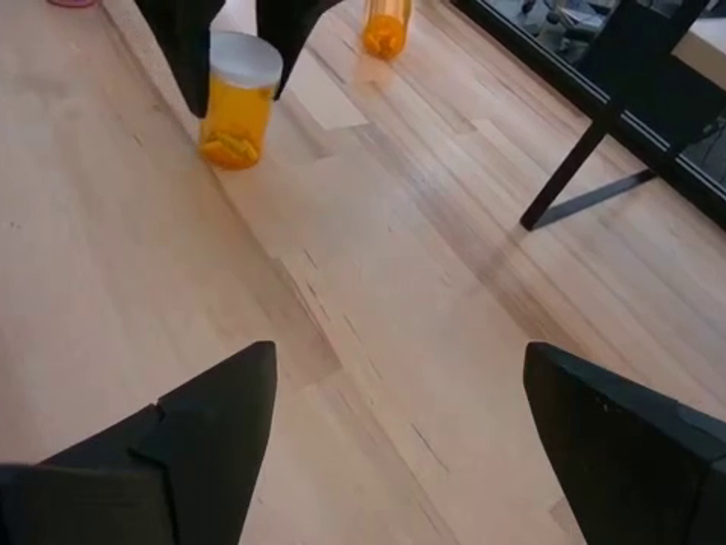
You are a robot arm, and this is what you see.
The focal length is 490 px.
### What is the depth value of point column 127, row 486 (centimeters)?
Looks like 4.9 centimeters.

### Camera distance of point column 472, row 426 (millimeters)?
Maybe 240 millimeters.

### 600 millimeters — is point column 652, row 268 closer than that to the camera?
Yep

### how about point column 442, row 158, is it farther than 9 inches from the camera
Yep

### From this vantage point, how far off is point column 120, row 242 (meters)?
0.248 meters.

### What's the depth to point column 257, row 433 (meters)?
Roughly 0.090 meters.

